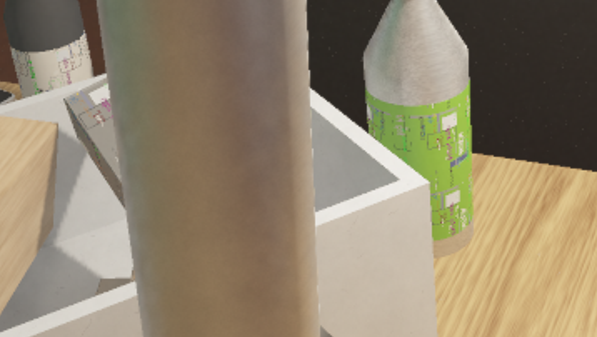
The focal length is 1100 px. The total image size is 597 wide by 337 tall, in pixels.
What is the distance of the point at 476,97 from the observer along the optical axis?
124.3 cm

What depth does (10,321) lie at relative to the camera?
2.485ft

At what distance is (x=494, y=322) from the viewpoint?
28.05 inches

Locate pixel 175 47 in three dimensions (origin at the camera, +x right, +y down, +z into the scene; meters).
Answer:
(-0.032, -0.032, 0.287)

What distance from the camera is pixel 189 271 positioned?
0.327 metres

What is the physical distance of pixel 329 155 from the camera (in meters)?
0.727

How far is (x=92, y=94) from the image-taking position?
72.3 cm

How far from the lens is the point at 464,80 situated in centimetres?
72.1

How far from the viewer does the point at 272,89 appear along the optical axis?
0.988 feet

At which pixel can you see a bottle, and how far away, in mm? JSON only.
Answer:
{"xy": [424, 99], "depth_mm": 709}
